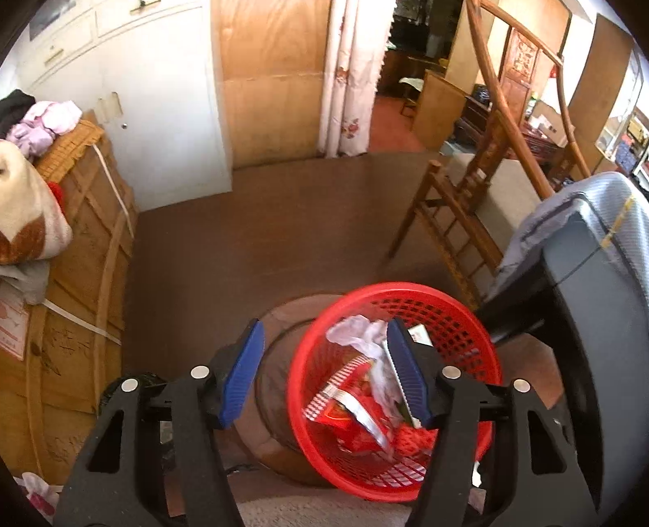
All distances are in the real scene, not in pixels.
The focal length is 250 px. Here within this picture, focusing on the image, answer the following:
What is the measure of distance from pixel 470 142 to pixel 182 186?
182.8 centimetres

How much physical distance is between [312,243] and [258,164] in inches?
30.27

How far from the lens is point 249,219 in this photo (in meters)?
1.02

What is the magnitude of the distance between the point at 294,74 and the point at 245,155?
555mm

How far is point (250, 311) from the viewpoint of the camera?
807 mm

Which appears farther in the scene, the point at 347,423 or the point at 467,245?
the point at 467,245

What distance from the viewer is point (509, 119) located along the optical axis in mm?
343

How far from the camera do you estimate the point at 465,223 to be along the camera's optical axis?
543mm

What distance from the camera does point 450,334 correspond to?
25.5 cm

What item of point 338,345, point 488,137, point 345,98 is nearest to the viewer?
point 338,345

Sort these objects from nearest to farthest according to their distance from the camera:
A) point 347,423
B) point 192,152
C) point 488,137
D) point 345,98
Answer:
point 347,423 → point 488,137 → point 192,152 → point 345,98

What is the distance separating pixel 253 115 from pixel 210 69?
568 mm

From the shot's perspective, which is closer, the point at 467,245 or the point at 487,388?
the point at 487,388

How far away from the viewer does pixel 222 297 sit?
82.1 centimetres

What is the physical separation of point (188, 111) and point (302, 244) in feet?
2.28

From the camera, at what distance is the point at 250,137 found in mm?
1269

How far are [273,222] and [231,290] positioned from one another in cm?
34.3

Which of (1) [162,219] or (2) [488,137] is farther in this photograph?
(1) [162,219]

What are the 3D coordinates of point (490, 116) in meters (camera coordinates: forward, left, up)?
(0.387, -0.354, 0.313)

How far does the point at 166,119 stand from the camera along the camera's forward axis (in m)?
0.69

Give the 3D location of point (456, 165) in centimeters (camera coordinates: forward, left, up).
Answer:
(56.6, -34.6, 25.6)

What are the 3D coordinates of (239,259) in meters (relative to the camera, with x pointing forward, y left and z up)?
(0.911, 0.316, 0.013)

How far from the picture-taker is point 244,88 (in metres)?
1.02
